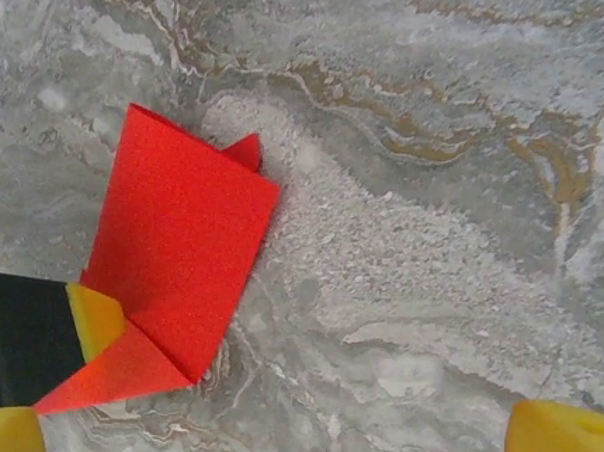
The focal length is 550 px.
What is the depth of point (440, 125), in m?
0.193
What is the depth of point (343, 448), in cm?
20.5
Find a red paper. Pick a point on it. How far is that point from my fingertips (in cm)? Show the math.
Where the fingertips would meet: at (276, 431), depth ≈ 9.3 cm
Red paper: at (188, 208), depth ≈ 25.0 cm
Ahead = object depth - fingertip depth = 25.0 - 9.3 = 15.7 cm
Right of the fingertips ≈ -3.8 cm
Down from the fingertips ≈ -4.2 cm
Straight-line distance = √(ahead² + right² + down²) = √(15.7² + (-3.8)² + (-4.2)²) = 16.7 cm
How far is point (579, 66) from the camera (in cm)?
16.8
